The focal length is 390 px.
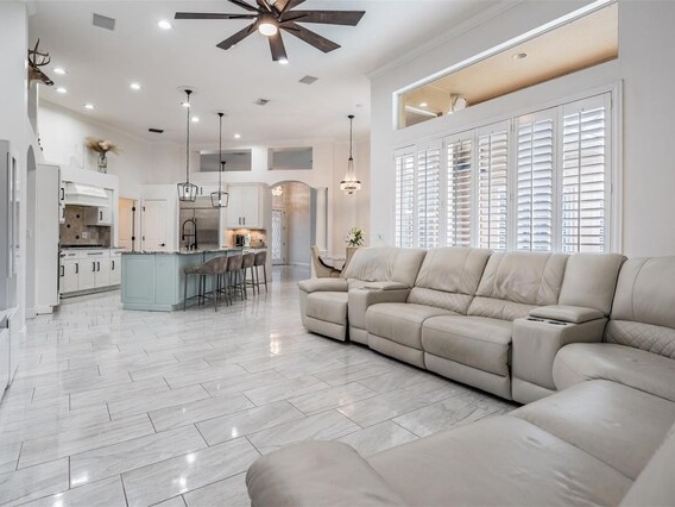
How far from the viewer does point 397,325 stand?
11.6 feet

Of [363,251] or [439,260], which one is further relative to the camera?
[363,251]

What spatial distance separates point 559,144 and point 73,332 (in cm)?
576

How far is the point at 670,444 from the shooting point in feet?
1.92

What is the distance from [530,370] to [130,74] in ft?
22.8

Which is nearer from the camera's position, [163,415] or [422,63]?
[163,415]

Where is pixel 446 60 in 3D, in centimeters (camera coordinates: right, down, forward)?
(137, -242, 487)

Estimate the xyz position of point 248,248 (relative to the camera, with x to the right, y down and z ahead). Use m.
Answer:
(-2.29, -0.14, 10.05)

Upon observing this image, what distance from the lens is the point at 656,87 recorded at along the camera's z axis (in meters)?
3.04

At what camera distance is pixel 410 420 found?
2.48 meters

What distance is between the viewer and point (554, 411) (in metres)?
1.56

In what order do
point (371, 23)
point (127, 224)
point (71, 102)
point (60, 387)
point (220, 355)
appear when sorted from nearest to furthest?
point (60, 387) → point (220, 355) → point (371, 23) → point (71, 102) → point (127, 224)

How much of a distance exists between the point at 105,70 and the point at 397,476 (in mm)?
7225

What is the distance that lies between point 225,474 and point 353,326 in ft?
7.84

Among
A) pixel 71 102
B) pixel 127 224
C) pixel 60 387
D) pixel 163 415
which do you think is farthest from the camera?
pixel 127 224

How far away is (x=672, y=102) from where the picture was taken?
9.73ft

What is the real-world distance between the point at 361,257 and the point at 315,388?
94.3 inches

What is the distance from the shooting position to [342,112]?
26.6ft

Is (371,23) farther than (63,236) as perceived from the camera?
No

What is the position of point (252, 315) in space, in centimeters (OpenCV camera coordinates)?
(-128, 94, 585)

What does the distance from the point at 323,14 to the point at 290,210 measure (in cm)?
1211

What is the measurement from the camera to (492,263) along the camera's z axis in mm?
3703

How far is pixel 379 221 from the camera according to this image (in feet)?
19.4
